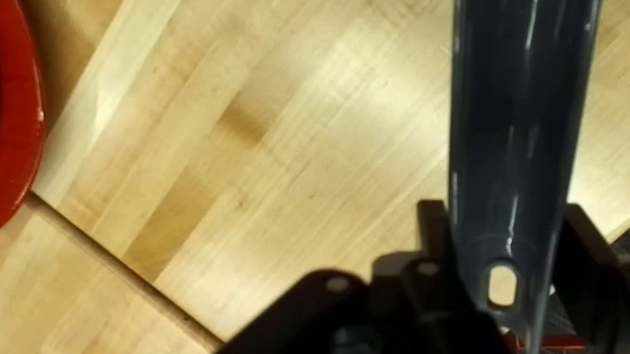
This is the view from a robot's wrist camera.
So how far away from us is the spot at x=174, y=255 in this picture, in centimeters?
40.0 centimeters

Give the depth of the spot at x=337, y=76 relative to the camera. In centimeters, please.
32.1 centimeters

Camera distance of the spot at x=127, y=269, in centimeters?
41.9 centimeters

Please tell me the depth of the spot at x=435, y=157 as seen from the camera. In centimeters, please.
32.0 centimeters

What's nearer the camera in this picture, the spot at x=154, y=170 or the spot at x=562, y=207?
the spot at x=562, y=207

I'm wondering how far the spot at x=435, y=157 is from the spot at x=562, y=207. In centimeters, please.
17.4 centimeters

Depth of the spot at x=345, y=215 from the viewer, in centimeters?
35.0 centimeters

